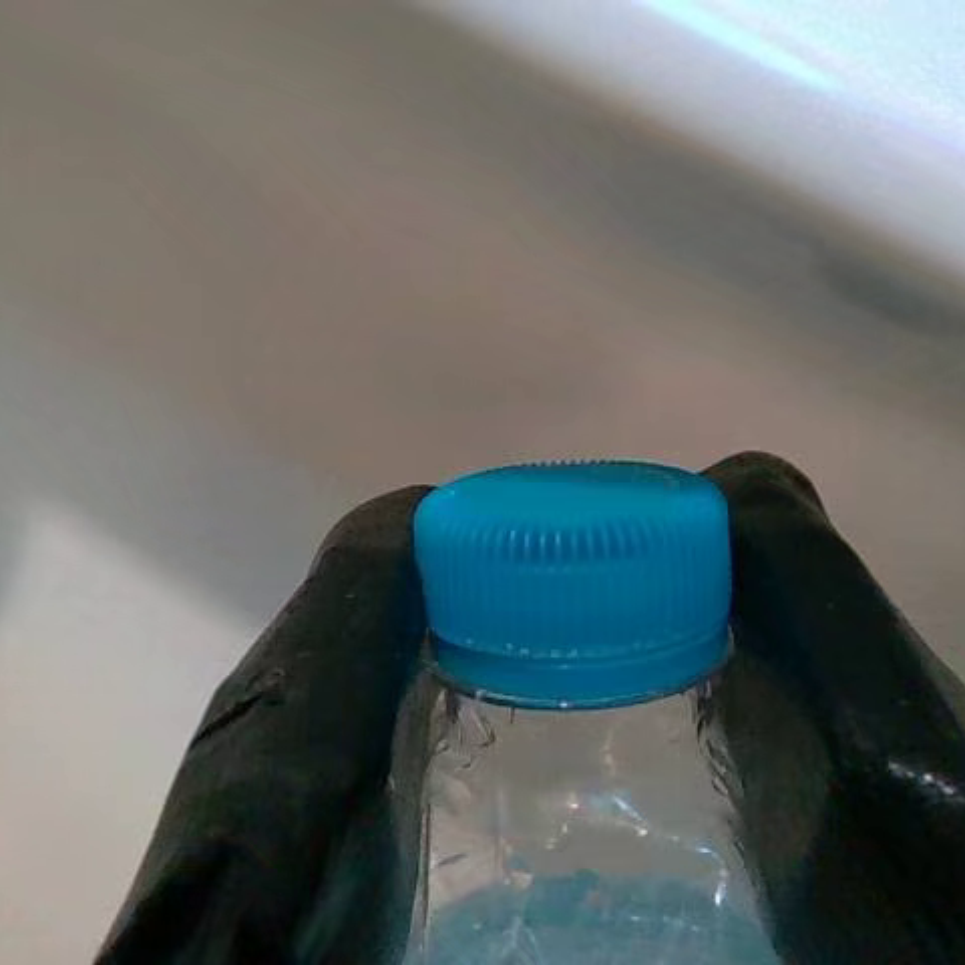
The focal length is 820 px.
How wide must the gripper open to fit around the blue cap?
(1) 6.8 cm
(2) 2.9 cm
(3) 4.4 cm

(2) 2.9 cm

